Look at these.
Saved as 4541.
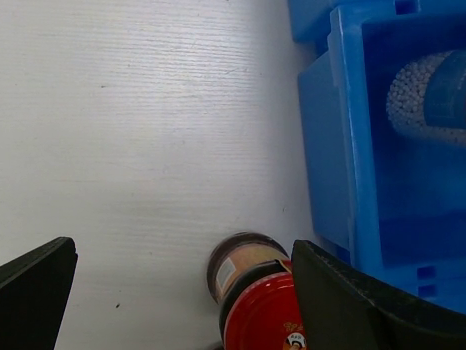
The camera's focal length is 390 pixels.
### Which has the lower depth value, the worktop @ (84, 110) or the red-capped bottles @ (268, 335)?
Closer: the red-capped bottles

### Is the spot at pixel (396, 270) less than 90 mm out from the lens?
no

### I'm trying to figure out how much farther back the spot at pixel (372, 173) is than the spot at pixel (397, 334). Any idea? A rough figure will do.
The spot at pixel (372, 173) is farther by 144 mm.

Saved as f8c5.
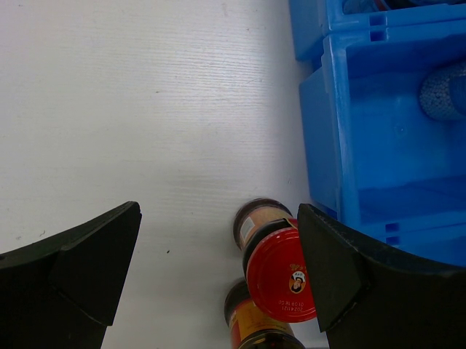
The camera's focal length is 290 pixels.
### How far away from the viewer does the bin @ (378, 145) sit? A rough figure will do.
About 320 mm.

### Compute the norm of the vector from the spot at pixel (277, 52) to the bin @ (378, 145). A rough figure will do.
It comes to 154 mm.

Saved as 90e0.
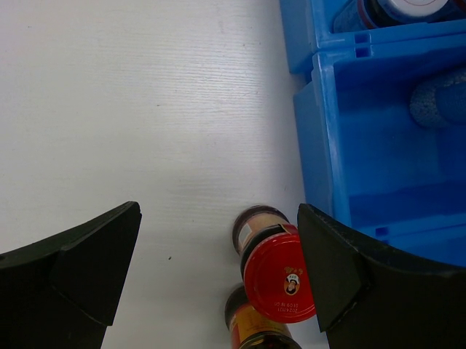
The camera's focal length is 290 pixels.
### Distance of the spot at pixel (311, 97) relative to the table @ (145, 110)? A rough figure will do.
The distance is about 178 mm.

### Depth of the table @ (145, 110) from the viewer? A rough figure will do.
The camera is 318 mm from the table @ (145, 110).

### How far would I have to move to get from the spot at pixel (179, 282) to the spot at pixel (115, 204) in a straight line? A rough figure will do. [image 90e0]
Best guess: 118 mm.

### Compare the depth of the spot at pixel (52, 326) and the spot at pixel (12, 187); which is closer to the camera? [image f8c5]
The spot at pixel (52, 326), it seems.

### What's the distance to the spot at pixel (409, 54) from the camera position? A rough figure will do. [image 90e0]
I'd estimate 220 mm.

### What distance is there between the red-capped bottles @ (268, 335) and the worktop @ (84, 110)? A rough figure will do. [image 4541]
Approximately 217 mm.

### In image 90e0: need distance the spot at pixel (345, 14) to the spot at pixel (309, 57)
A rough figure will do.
It's about 105 mm.

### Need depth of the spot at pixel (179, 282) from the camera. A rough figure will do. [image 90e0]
Around 335 mm.

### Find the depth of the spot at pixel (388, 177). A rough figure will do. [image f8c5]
Close to 324 mm.

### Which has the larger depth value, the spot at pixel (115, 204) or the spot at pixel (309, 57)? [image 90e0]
The spot at pixel (115, 204) is the more distant one.

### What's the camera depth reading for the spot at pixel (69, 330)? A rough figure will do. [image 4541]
The spot at pixel (69, 330) sits about 302 mm away.

